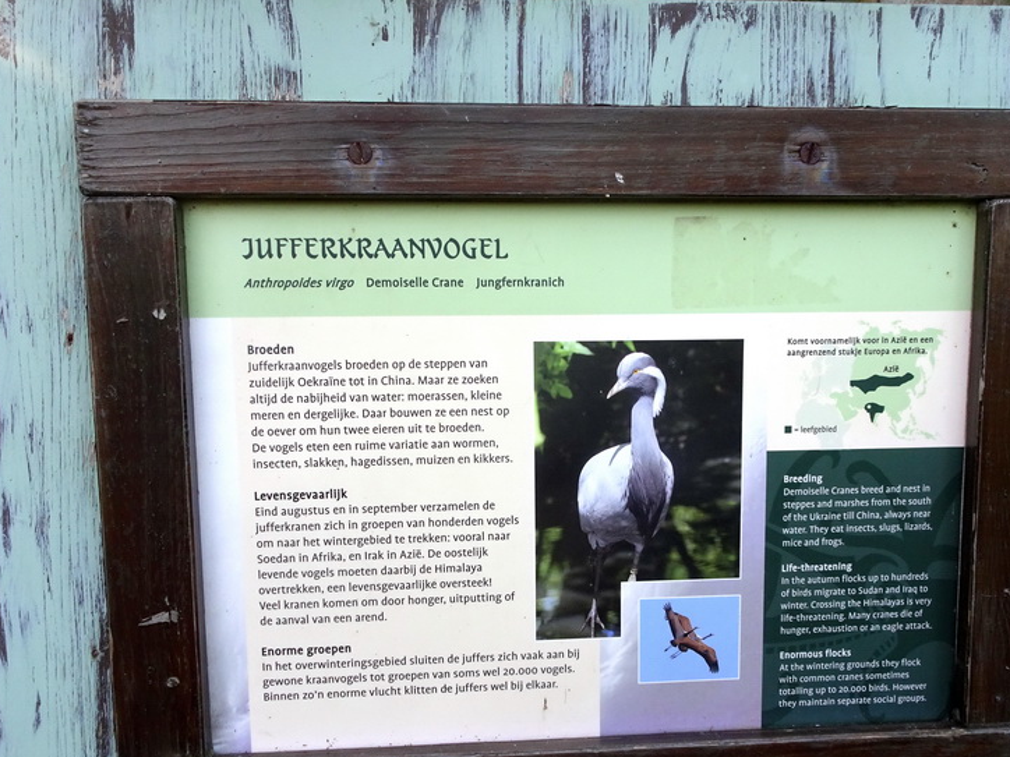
The depth of the weathered white painted wood frame at pixel (493, 53) is 23.4 in.
The dark brown inner wooden frame at pixel (555, 166) is at a depth of 23.2 in.
Seen from the camera, the information panel at pixel (572, 466) lies at a depth of 24.4 in.
The segment joining the dark brown inner wooden frame at pixel (555, 166) and the weathered white painted wood frame at pixel (493, 53) has a length of 2.7 in.
Going straight from the spot at pixel (971, 159) to the information panel at pixel (572, 466) covers 10.5 in.
The 3D distance between the spot at pixel (112, 317) and the spot at pixel (533, 381) comes to 8.5 in.
